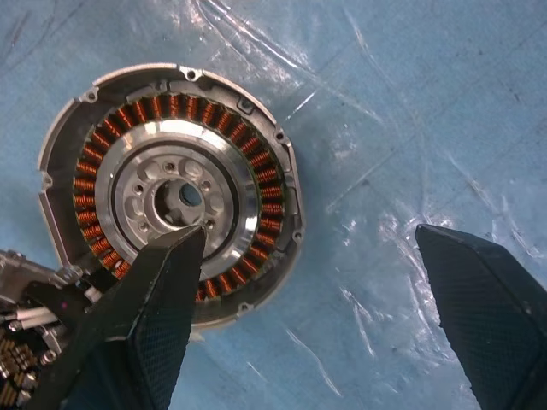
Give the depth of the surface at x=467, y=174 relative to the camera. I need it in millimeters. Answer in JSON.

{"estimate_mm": 145}

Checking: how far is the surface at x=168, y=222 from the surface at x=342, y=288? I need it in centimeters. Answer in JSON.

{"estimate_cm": 8.7}

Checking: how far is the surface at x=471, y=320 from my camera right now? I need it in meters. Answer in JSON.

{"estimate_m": 0.077}

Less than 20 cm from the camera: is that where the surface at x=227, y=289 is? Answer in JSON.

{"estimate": true}

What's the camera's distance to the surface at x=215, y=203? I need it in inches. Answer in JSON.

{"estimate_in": 4.8}

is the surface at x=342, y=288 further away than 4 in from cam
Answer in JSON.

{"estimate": true}

